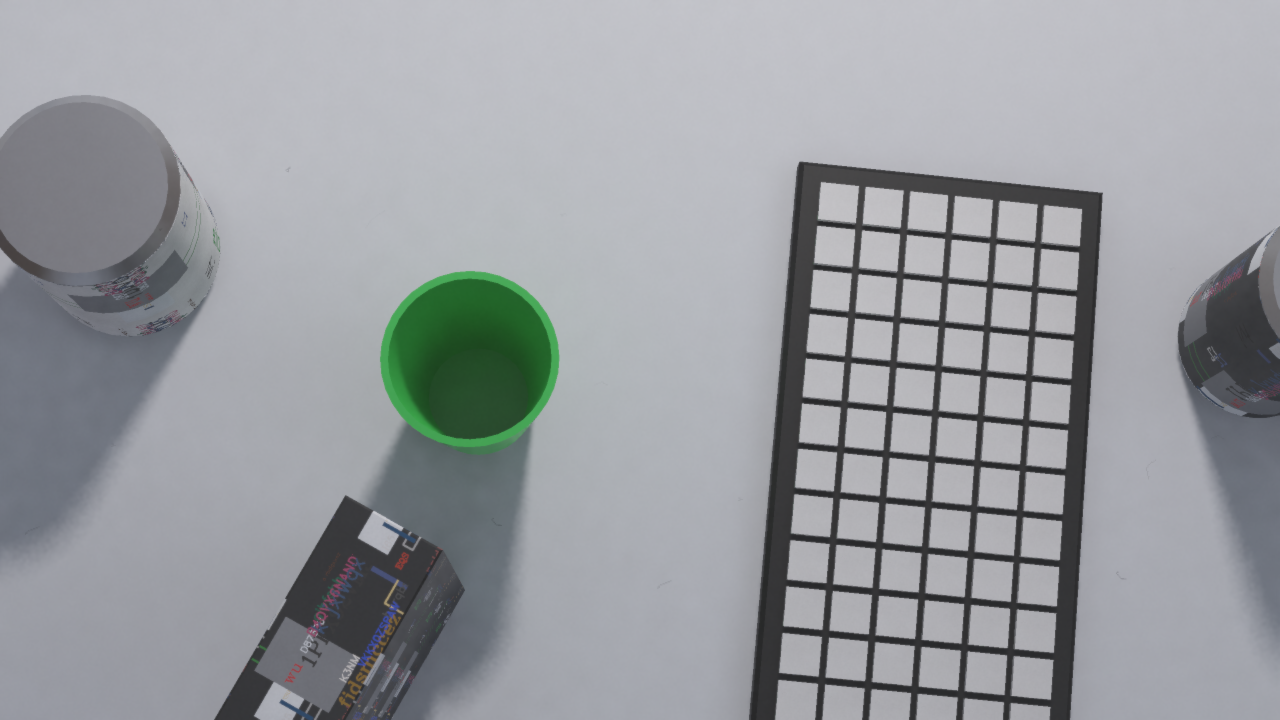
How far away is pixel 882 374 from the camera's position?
3.075ft

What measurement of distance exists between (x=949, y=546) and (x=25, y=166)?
39.6 centimetres

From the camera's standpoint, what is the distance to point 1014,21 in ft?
3.229

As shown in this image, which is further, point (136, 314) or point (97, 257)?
point (136, 314)

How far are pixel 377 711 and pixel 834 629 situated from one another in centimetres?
19.4

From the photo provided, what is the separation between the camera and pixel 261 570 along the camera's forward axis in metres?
0.931

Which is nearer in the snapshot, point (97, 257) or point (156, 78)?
point (97, 257)

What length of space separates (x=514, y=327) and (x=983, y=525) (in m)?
0.210

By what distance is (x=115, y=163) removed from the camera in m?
0.846

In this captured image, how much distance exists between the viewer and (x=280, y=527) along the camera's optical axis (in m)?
0.934

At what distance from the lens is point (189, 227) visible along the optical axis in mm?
875

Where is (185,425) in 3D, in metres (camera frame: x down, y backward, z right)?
(0.027, -0.940, -0.190)

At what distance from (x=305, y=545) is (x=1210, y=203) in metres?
0.413

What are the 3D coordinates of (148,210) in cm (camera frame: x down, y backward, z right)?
(-5.6, -84.4, -18.4)

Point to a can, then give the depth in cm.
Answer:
(105, 215), 84.3 cm

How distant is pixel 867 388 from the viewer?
93.6cm

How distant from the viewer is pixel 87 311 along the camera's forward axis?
35.13 inches

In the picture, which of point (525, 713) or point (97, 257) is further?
point (525, 713)
